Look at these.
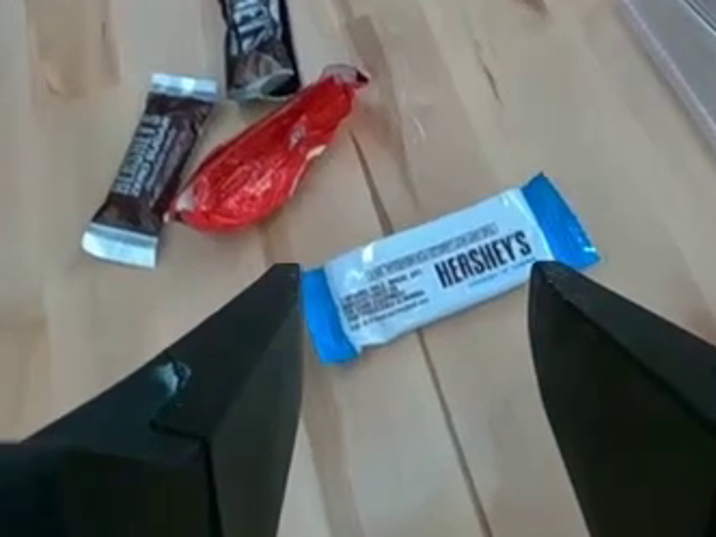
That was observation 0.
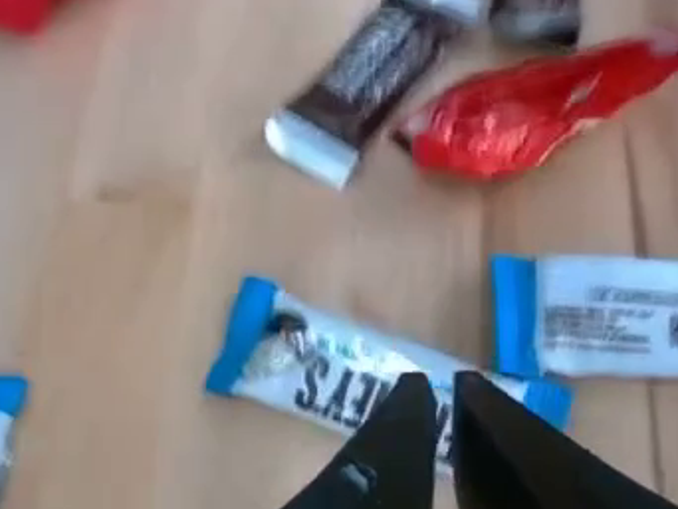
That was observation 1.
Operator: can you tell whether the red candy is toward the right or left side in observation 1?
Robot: Right.
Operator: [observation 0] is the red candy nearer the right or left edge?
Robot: Left.
